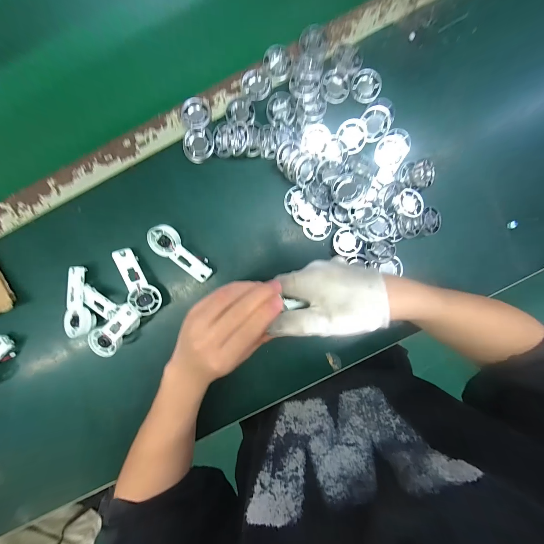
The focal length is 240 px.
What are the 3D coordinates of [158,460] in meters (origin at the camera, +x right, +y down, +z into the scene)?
(-0.138, 0.231, 0.294)

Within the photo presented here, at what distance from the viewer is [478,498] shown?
0.679 feet

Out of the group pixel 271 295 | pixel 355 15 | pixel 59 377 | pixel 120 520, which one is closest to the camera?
pixel 271 295

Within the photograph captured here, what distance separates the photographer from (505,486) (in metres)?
0.210

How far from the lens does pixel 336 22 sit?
32.2 centimetres

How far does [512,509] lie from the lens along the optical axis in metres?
0.194

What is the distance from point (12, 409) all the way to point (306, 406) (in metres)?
0.452

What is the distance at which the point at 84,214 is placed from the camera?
337 millimetres

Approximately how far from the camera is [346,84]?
31.7 cm

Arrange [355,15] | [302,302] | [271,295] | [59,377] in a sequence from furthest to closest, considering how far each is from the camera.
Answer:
1. [59,377]
2. [355,15]
3. [302,302]
4. [271,295]

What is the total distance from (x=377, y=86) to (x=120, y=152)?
14.03 inches

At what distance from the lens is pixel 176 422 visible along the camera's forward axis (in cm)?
29.2

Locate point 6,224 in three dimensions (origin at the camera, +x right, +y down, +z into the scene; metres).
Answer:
(-0.378, -0.067, 0.342)

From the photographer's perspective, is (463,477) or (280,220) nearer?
(463,477)

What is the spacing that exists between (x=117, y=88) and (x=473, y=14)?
1.637ft

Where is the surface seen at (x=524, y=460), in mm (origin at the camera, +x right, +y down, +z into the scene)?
(226, 169, 216)

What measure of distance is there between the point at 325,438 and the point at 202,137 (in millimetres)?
440

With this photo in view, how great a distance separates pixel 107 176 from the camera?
0.339 metres

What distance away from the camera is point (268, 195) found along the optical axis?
1.155 ft

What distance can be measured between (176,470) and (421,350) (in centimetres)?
65.4

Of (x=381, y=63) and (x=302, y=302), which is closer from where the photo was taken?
(x=302, y=302)

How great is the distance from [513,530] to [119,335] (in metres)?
0.423

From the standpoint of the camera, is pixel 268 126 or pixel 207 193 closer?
pixel 268 126
